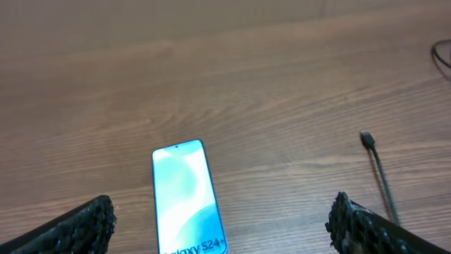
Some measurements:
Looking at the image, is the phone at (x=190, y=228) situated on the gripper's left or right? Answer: Left
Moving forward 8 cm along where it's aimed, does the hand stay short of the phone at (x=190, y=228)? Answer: Yes
